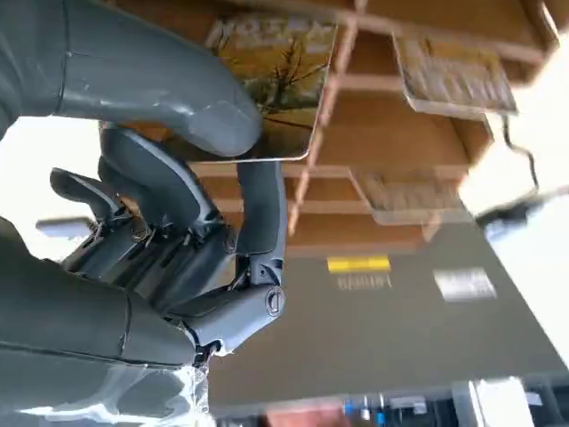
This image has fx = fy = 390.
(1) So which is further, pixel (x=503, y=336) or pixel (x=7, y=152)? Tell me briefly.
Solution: Pixel (x=503, y=336).
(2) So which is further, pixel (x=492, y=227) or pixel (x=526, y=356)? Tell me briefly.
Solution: Pixel (x=492, y=227).
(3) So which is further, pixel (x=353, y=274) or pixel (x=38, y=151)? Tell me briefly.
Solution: Pixel (x=353, y=274).
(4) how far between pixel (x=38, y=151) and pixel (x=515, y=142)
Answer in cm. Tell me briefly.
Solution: 49.3 cm or so.
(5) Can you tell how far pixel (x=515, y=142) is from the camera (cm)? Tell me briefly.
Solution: 44.5 cm.
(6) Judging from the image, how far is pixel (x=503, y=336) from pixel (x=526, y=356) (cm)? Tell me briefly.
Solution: Approximately 2.5 cm.
